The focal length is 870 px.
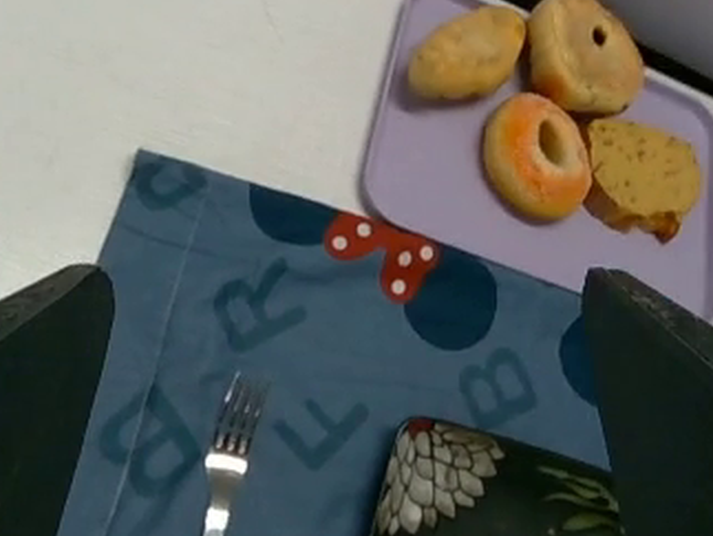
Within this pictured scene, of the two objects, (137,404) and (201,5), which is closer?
(137,404)

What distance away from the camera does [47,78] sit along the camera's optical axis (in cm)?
54.8

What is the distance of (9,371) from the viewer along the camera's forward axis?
4.45 inches

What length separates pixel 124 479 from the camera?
49.3 cm

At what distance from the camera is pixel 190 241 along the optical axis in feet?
1.787

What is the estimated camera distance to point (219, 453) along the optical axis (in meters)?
0.514

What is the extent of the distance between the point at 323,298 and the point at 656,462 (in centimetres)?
45.8

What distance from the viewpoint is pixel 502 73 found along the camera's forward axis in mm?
639

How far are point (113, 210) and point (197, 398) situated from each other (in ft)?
0.416

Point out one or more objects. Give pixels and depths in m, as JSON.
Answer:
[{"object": "tray", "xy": [398, 157], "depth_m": 0.624}, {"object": "bread", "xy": [645, 173], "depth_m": 0.675}]

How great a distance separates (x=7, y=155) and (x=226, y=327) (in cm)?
16.9

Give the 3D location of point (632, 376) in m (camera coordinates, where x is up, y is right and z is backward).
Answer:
(-0.015, 0.039, -0.124)

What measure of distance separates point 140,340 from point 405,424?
0.545ft

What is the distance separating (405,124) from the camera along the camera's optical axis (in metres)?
0.634

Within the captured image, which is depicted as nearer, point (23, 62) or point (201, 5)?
point (23, 62)

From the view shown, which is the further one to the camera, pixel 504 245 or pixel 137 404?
pixel 504 245

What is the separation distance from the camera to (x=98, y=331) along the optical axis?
149 mm

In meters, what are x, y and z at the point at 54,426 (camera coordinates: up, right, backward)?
(-0.023, -0.044, -0.129)
